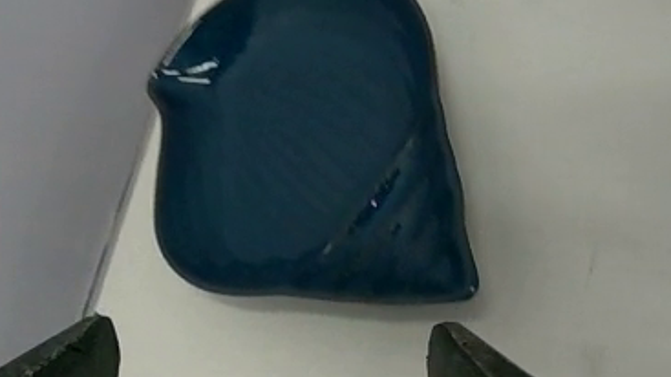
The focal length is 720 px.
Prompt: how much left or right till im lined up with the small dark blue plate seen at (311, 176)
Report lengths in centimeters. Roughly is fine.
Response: Should be 1 cm right.

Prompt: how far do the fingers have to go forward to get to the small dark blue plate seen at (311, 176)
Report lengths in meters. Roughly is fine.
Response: Roughly 0.14 m ahead of the tips.

